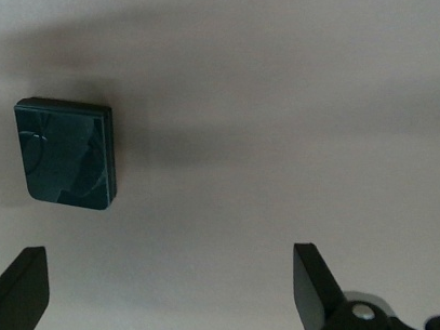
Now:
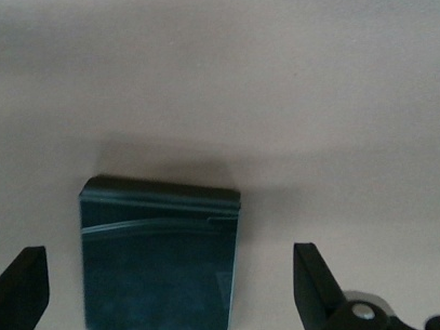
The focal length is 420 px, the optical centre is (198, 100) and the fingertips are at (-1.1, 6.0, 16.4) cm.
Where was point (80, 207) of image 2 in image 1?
[15, 114]
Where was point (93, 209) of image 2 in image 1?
[25, 115]
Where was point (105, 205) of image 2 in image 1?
[32, 112]
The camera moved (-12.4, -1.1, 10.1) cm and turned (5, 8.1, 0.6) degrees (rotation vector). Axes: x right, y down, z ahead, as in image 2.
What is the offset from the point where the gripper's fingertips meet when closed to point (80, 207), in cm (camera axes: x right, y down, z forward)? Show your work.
Same point in image 1: (15, 114)
Lens distortion: small
Corrected for the turn = (15, 114) rotated by (-5, -8.1, -0.6) degrees = (-62, 156)
Disparity in x = -62 - 80 = -142 px
Pixels from centre = -62 - 198 = -260 px
Depth = (focal length * move right - pixels from centre * move ahead) / disparity = (420 * (-12.4) - (-260) * 10.1) / (-142) = (-5208 - (-2626)) / (-142) = -2582 / (-142) = 18.2 cm
Right of the camera = (x - centre x) * depth / focal length = (80 - 198) * 18.2 / 420 = -5.1 cm
Down from the camera = (y - centre y) * depth / focal length = (207 - 100) * 18.2 / 420 = 4.6 cm
Offset = (right, down, depth) - fingertips = (-5.1, 4.6, 18.2) - (-1.1, 6.0, 16.4) = (-4.0, -1.4, 1.8) cm
Between the fingers? no
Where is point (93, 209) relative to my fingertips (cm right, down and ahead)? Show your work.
Same point in image 1: (25, 115)
Lens distortion: small
Corrected for the turn = (25, 115) rotated by (-5, -8.1, -0.6) degrees = (-51, 157)
Disparity in x = -51 - 93 = -144 px
Pixels from centre = -51 - 198 = -249 px
Depth = (focal length * move right - pixels from centre * move ahead) / disparity = (420 * (-12.4) - (-249) * 10.1) / (-144) = (-5208 - (-2514.9)) / (-144) = -2693.1 / (-144) = 18.7 cm
Right of the camera = (x - centre x) * depth / focal length = (93 - 198) * 18.7 / 420 = -4.7 cm
Down from the camera = (y - centre y) * depth / focal length = (209 - 100) * 18.7 / 420 = 4.9 cm
Offset = (right, down, depth) - fingertips = (-4.7, 4.9, 18.7) - (-1.1, 6.0, 16.4) = (-3.6, -1.1, 2.3) cm
Between the fingers? no
